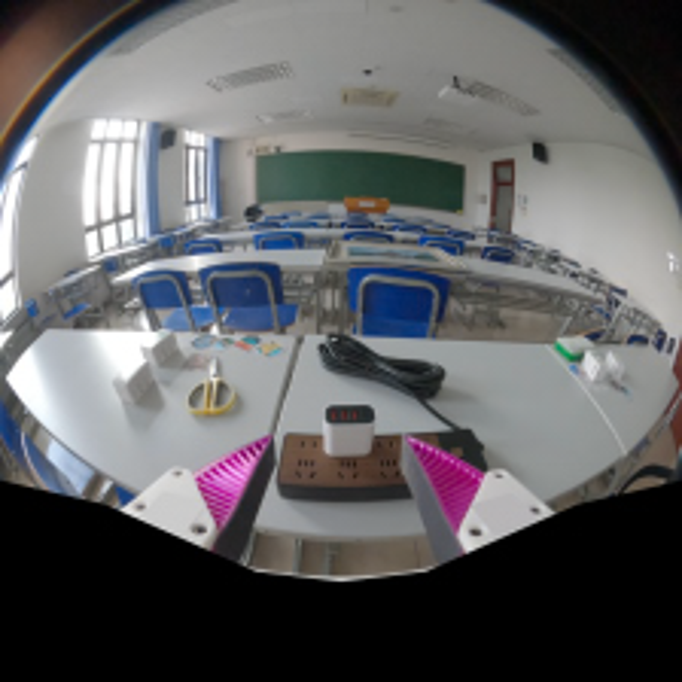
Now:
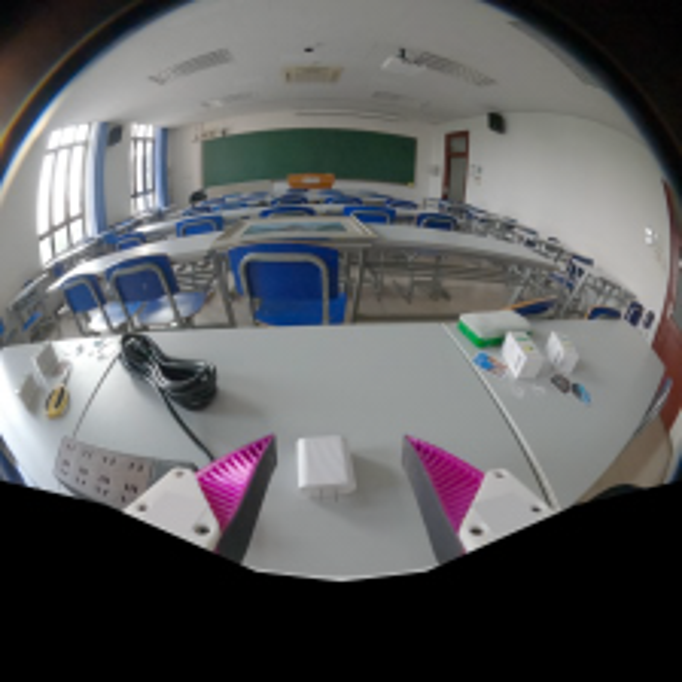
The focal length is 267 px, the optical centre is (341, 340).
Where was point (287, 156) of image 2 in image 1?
[341, 178]
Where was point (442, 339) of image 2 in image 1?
[548, 355]
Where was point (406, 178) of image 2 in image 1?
[455, 205]
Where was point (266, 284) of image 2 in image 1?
[381, 304]
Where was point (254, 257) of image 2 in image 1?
[375, 278]
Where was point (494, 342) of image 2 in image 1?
[578, 357]
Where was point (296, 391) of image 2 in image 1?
[487, 384]
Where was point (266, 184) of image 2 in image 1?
[322, 205]
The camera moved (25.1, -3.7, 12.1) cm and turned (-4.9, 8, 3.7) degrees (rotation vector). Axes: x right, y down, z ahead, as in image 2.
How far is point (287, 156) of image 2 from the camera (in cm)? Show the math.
Match in image 1: (341, 178)
Lens distortion: too large to triangulate
Depth by eye ≈ 517.7 cm
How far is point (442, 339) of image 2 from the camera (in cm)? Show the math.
Match in image 1: (548, 355)
Lens distortion: too large to triangulate
Depth by eye ≈ 43.5 cm
